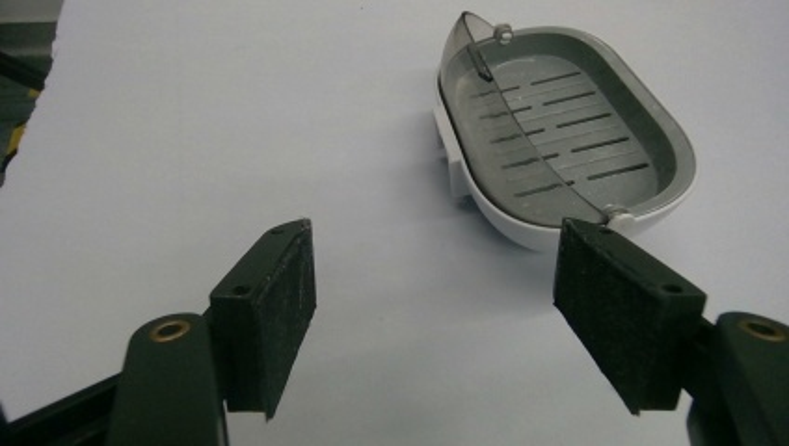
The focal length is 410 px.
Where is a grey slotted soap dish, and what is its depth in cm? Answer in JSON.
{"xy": [568, 145], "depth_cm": 18.0}
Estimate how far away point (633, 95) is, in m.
0.177
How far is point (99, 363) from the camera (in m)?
0.143
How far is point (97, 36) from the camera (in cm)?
25.7
